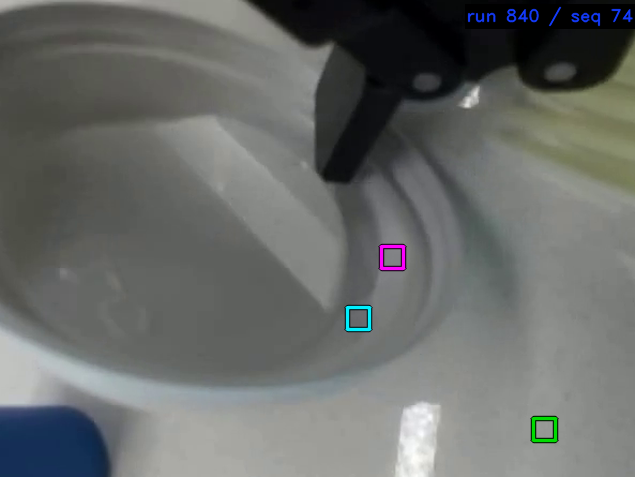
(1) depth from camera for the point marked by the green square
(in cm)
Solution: 14.0 cm
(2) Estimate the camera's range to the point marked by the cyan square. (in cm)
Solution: 15.1 cm
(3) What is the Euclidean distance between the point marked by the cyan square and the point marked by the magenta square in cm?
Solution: 1.4 cm
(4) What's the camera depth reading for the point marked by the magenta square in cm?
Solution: 15.2 cm
